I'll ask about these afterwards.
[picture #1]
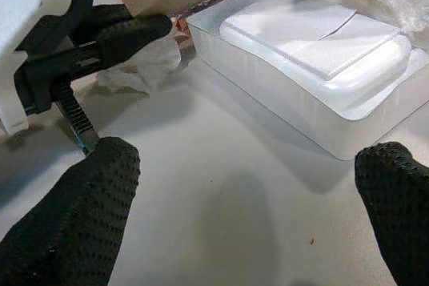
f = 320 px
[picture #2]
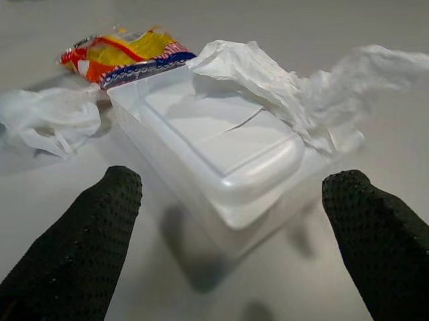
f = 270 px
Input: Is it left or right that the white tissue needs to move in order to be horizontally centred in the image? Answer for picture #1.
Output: Right
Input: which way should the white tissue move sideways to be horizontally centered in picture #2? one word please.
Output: Right
